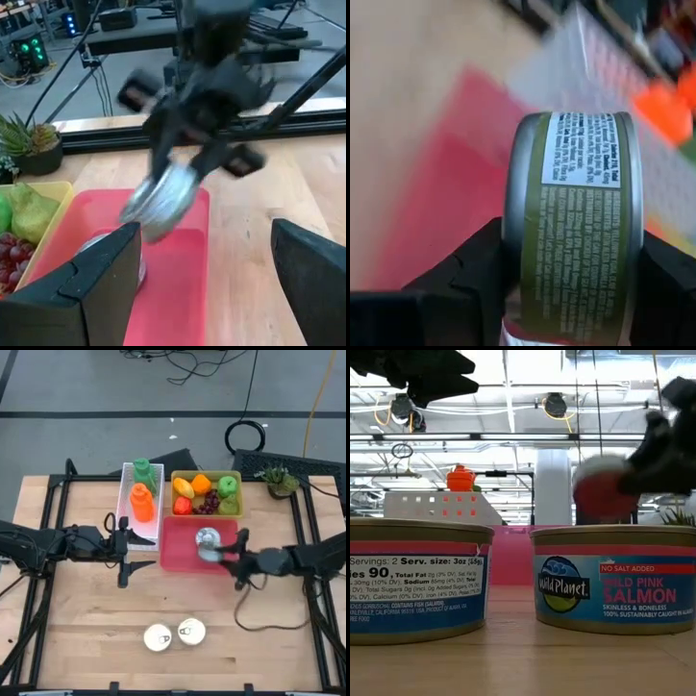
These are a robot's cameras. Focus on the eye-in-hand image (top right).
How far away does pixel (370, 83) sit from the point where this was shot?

26.3 cm

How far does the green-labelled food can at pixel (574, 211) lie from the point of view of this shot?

7.9 cm

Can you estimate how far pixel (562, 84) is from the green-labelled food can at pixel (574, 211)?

23.6 cm

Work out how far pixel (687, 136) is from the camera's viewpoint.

31.6 cm

